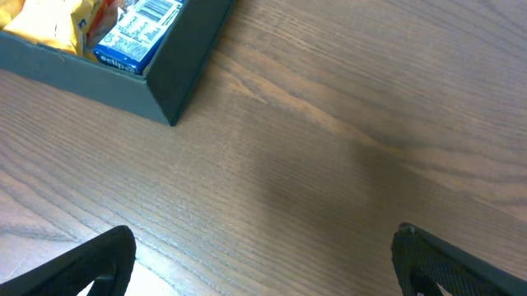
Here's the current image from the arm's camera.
(1) Should the operator aim the camera further left or right to push the yellow snack packet near (52, 23) out of the frame sooner?
Solution: right
(2) To shove the white barcode packet near (125, 49) toward the middle of the image, which side of it do you press on, left or right?
Solution: left
